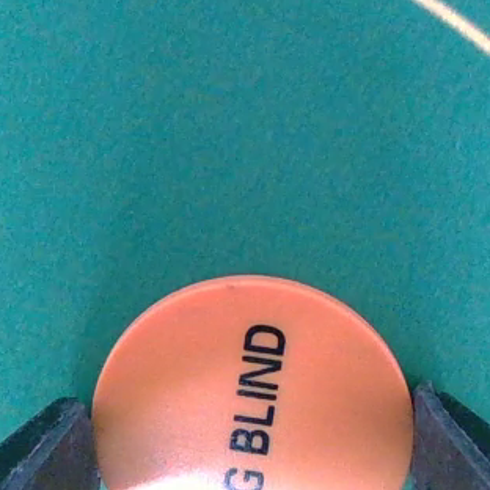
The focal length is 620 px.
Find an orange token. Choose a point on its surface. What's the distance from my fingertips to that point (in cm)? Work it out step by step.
Where the fingertips would meet: at (253, 430), depth: about 9.6 cm
Orange token: at (253, 409), depth: about 8.9 cm
Ahead = object depth - fingertip depth = 8.9 - 9.6 = -0.7 cm
Right of the fingertips: about 0.0 cm
Down from the fingertips: about -0.5 cm
Straight-line distance = sqrt(ahead^2 + right^2 + down^2) = sqrt((-0.7)^2 + 0.0^2 + (-0.5)^2) = 0.9 cm
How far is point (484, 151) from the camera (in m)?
0.086
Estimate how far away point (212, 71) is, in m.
0.085
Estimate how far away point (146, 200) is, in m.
0.088
